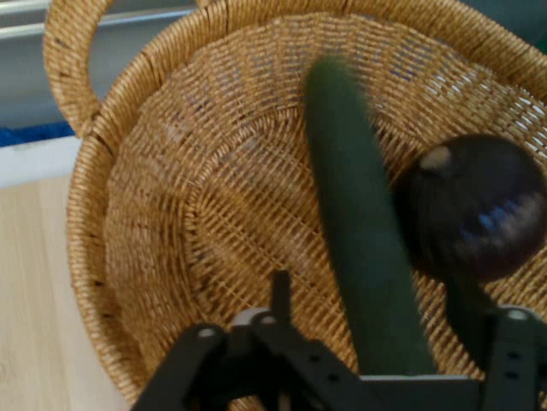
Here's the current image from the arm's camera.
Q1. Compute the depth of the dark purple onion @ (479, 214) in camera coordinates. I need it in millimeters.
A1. 247

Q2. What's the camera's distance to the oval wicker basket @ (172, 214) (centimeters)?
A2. 29.8

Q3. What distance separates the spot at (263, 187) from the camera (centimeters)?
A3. 31.2

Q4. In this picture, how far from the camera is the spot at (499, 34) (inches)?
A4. 11.4

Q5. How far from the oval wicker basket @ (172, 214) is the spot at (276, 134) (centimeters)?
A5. 8.2

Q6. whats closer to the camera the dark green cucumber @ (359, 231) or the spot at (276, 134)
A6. dark green cucumber @ (359, 231)

